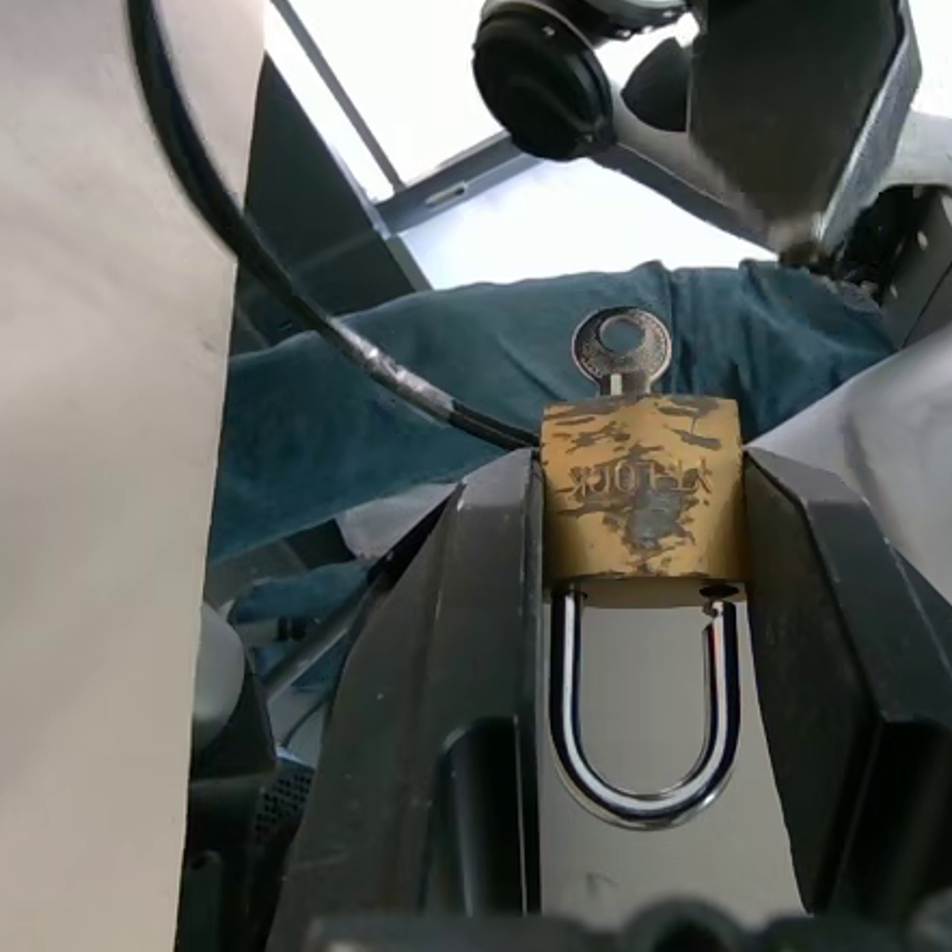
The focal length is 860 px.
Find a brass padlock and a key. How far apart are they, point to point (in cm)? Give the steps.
Brass padlock: at (637, 495), depth ≈ 9.5 cm
Key: at (620, 346), depth ≈ 10.8 cm
Offset in the image plane ≈ 1.8 cm
Depth offset = 10.8 - 9.5 = 1.3 cm
Distance = √(offset in the image plane² + depth offset²) = √(1.8² + 1.3²) = 2.2 cm
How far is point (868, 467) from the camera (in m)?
0.225
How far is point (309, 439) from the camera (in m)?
0.819
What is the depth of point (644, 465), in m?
0.097
